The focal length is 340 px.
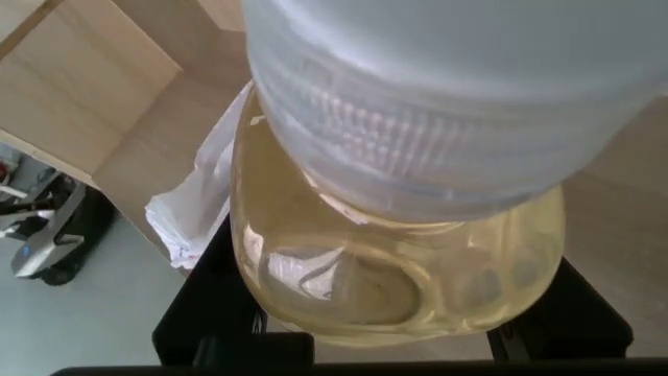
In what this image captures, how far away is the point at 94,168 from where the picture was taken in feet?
2.52

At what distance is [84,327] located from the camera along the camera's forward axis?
1.59 metres

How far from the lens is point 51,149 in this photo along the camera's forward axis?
2.296 ft

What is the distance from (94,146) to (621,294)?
0.92m

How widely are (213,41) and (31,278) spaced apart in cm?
163.7

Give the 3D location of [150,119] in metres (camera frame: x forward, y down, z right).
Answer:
(0.782, -0.158, -0.420)

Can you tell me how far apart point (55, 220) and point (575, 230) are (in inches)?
84.46

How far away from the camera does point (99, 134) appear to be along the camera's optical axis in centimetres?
75.0

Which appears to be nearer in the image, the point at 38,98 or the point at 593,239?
the point at 593,239

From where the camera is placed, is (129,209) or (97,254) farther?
(97,254)

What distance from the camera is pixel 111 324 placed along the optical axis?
1.53 metres

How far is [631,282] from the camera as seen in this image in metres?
0.29

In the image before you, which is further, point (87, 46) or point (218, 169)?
point (87, 46)

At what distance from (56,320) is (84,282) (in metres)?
0.20

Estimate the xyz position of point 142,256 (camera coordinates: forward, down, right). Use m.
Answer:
(1.665, 0.336, -0.935)

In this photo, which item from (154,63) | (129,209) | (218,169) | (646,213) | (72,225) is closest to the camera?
(646,213)

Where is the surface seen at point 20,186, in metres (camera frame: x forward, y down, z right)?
(2.457, -0.012, -2.270)

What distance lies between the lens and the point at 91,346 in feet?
4.97

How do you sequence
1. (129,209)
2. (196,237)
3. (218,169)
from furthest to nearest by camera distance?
(129,209) > (218,169) > (196,237)

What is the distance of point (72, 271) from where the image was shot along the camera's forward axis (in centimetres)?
175.8

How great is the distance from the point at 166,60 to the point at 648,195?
88.9cm

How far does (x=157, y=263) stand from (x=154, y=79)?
1082 mm

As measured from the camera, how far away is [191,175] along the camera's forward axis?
1.709 feet
